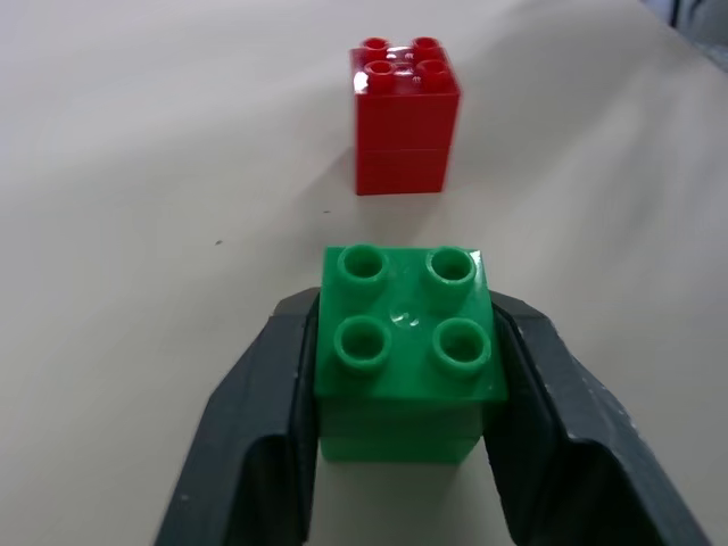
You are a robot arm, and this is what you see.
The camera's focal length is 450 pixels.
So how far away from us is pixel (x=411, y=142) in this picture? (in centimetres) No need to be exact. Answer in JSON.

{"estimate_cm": 15}

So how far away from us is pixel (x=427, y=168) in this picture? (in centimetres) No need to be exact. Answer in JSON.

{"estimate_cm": 15}

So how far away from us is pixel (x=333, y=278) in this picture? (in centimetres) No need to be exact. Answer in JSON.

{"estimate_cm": 8}

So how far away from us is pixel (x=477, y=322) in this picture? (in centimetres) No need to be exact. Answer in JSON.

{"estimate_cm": 8}

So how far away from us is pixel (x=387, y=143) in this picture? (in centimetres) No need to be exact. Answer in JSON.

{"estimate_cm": 15}

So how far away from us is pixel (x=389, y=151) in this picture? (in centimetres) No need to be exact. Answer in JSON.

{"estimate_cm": 15}

